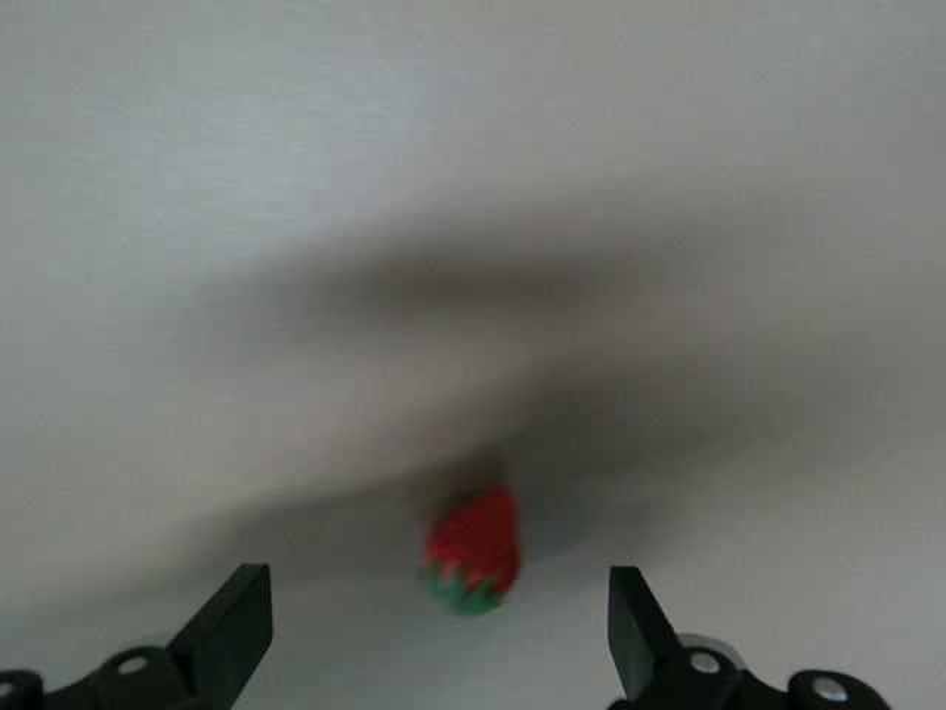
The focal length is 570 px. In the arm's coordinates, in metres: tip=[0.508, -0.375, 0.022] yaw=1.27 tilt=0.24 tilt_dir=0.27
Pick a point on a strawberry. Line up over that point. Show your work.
Strawberry: pixel (470, 550)
Spot straight below the gripper: (441, 573)
Offset right in the image ~ 0.010 m
Offset up in the image ~ 0.006 m
Image right, in the arm's axes = (cos(yaw), sin(yaw)) = (cos(1.27), sin(1.27)) = (0.296, 0.955)
Image up, in the arm's axes = (-sin(yaw), cos(yaw)) = (-0.955, 0.296)
Move = offset right * image right + offset up * image up = 0.010 * (0.296, 0.955) + 0.006 * (-0.955, 0.296) = (-0.003, 0.011) m
New position = tip + move = (0.508, -0.375) + (-0.003, 0.011) = (0.505, -0.364) m
Length of the move = sqrt((-0.003)**2 + 0.011**2) = 0.011 m
Lined up before moving (within 0.02 m)? 0.011 < 0.02, so yes
